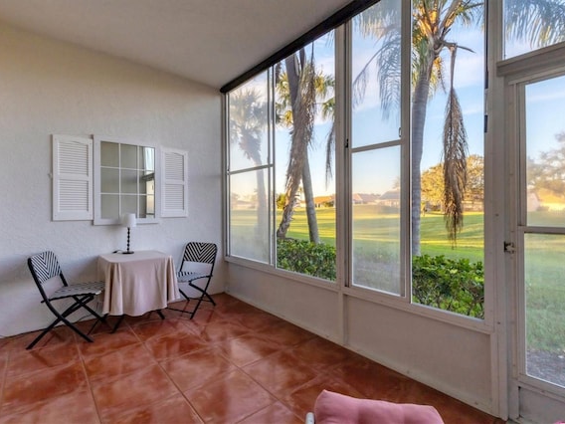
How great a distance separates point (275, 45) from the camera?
3.52m

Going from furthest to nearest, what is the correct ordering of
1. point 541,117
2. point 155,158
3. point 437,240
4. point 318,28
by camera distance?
point 155,158
point 318,28
point 437,240
point 541,117

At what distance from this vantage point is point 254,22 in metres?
3.08

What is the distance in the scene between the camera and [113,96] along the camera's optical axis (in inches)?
148

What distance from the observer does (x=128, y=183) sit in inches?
153

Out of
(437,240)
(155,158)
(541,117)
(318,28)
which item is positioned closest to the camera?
(541,117)

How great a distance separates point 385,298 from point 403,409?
1.45 m

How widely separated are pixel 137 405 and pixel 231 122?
3.80m

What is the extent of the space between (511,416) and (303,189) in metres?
2.57

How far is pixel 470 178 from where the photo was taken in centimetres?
223

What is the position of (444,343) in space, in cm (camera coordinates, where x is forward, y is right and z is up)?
(232, 121, -100)

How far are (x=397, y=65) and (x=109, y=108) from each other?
3.38 meters

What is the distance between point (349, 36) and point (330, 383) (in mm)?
3100

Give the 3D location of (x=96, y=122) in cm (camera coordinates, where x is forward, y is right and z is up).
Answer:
(363, -232, 111)

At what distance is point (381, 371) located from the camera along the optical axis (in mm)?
2540

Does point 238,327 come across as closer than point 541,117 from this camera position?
No

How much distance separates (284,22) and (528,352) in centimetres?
343

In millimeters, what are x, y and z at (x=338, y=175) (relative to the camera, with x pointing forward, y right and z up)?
(3011, 553, 362)

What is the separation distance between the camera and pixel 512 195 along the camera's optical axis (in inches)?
79.6

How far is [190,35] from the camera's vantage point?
329cm

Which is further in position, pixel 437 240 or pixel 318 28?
pixel 318 28

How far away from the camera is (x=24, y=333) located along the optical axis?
10.2ft

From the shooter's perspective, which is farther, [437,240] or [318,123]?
[318,123]
